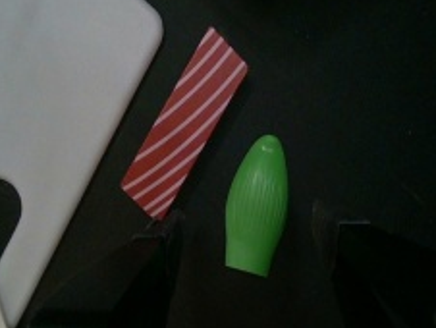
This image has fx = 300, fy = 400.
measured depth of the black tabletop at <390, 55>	17 centimeters
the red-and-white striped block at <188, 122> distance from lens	16 centimeters
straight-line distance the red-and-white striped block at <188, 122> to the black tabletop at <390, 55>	12 centimeters
